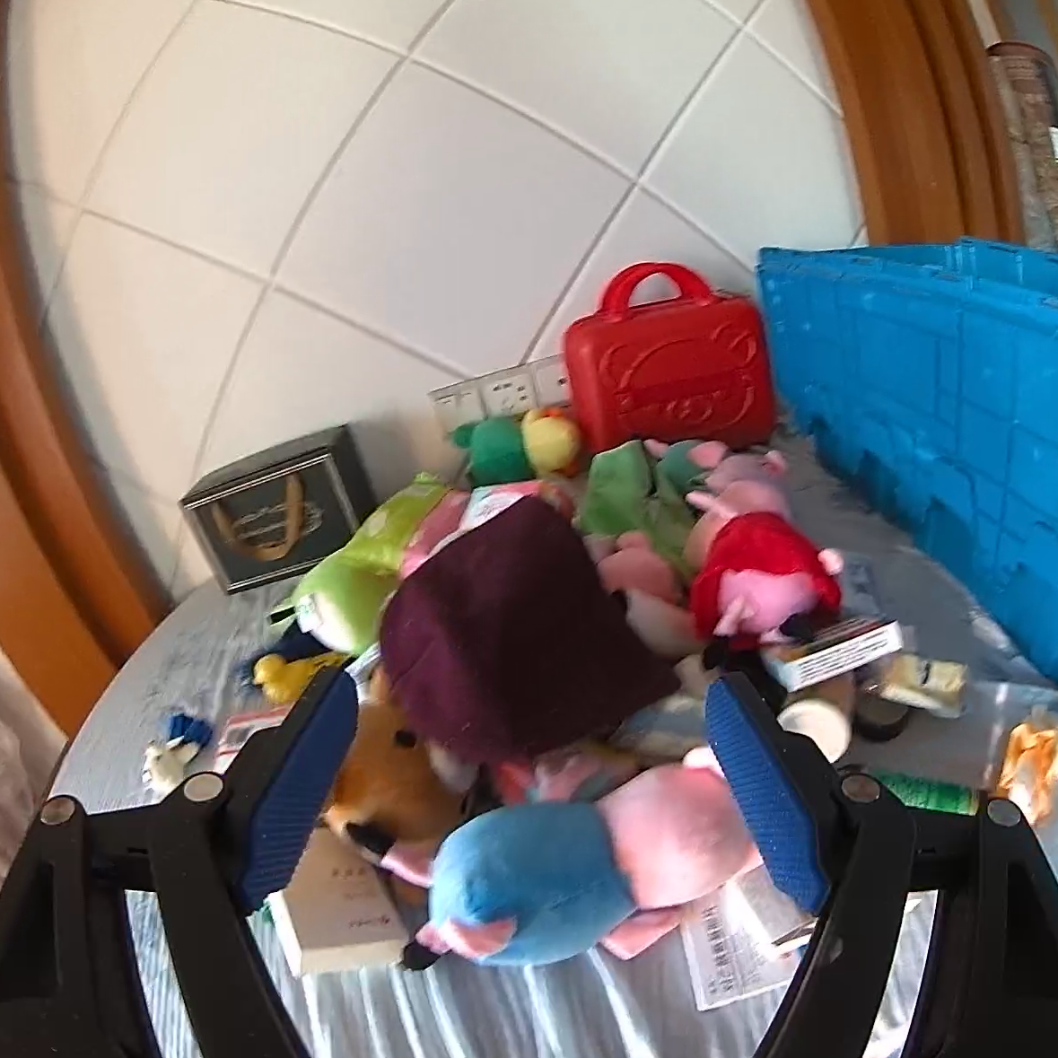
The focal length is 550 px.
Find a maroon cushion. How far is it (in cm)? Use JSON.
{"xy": [506, 645], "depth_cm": 33.9}
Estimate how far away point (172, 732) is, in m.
0.489
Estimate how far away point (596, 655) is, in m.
0.353
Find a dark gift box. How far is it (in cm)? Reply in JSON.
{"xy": [266, 516], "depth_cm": 76.0}
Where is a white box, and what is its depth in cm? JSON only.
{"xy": [336, 917], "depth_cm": 26.8}
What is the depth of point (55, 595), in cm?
71.0
